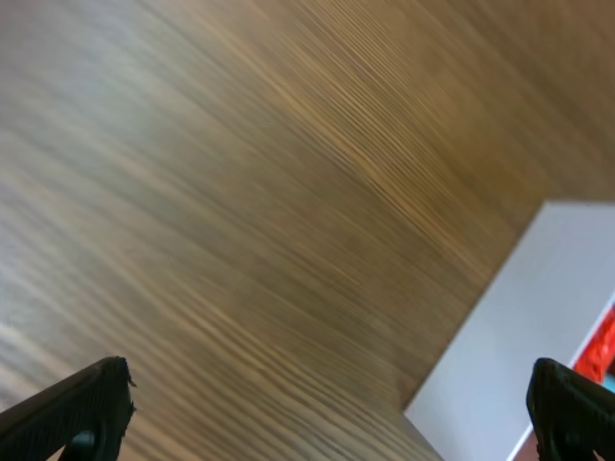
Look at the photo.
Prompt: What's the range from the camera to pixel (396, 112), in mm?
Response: ~275 millimetres

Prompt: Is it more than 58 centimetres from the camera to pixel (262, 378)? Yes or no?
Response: No

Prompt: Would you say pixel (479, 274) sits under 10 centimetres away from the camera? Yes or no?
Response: No

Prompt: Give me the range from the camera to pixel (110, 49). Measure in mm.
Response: ~236 millimetres

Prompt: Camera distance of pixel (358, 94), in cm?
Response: ~27 centimetres

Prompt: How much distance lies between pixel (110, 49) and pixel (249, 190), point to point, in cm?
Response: ~11 centimetres

